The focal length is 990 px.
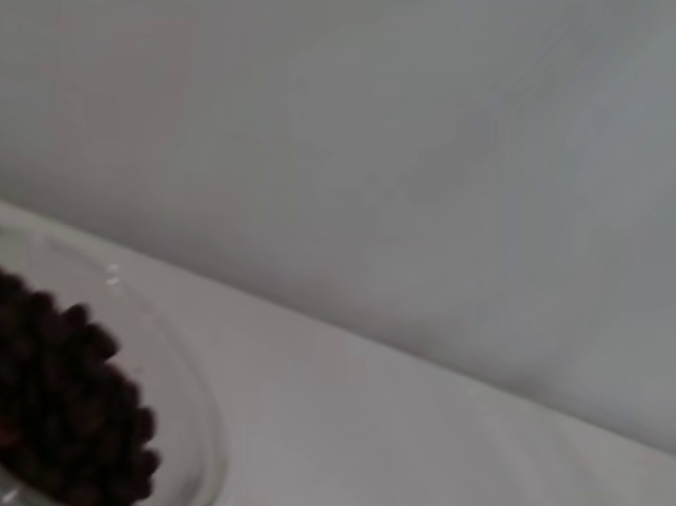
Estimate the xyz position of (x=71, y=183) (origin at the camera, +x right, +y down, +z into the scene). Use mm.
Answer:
(-110, -29, 413)

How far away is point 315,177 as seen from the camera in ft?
1.524

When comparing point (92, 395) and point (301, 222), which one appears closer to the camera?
point (92, 395)

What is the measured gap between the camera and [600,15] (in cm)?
46.0

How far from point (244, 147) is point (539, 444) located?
31.8cm

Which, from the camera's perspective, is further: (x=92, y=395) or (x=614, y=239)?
(x=614, y=239)

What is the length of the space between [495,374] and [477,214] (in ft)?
0.533

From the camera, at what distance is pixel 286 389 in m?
0.449

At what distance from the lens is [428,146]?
0.479 m

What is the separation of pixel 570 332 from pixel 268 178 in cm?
28.3

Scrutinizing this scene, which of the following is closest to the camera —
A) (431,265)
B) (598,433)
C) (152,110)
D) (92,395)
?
(92,395)

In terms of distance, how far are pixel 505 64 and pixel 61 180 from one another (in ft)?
0.675

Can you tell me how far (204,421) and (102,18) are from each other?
0.177 m

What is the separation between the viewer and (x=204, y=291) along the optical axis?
45.4 cm

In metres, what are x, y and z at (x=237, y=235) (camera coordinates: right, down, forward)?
(-0.048, -0.008, 0.473)

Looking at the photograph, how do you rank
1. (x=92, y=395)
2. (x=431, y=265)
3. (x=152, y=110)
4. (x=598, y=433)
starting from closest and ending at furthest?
(x=92, y=395) → (x=152, y=110) → (x=431, y=265) → (x=598, y=433)

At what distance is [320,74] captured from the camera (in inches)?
16.59

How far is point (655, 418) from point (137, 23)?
569 mm

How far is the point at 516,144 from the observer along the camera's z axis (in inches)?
19.77

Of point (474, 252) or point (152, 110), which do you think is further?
point (474, 252)

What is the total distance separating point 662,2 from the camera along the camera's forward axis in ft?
1.541

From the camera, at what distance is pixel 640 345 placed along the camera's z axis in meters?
0.698

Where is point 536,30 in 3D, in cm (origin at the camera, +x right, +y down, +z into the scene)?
(9.1, -10.2, 45.1)
